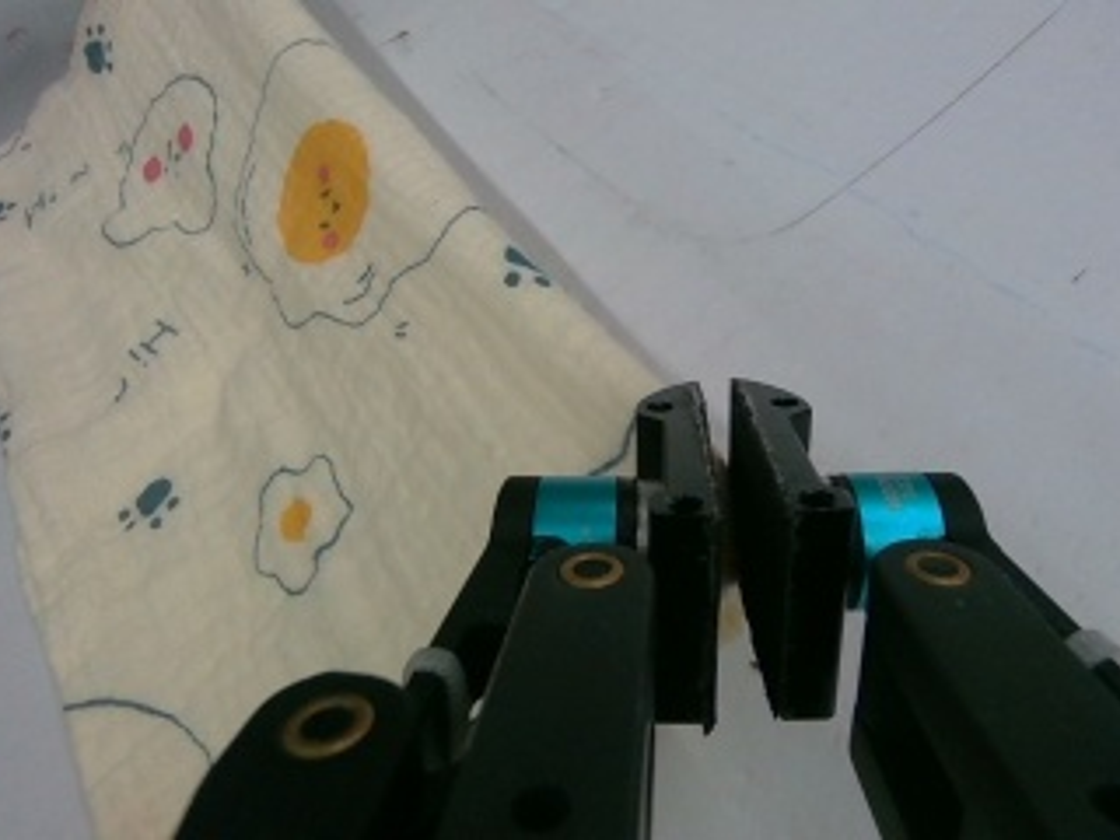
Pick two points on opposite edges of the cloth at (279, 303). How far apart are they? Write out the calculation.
Actual size ≈ 14.3 cm
Edge pixels: (21, 547), (437, 156)
Apparent size = √((437 − 21)² + (547 − 156)²) = 571 px
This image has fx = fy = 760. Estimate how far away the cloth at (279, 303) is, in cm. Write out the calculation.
Depth = focal length × actual size / apparent size = 760 × 14.3 / 571 = 19.0 cm
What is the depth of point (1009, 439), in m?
0.146
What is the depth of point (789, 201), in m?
0.187
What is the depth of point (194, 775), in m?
0.150
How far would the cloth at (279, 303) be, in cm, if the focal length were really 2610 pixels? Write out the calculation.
Depth = focal length × actual size / apparent size = 2610 × 14.3 / 571 = 65.4 cm
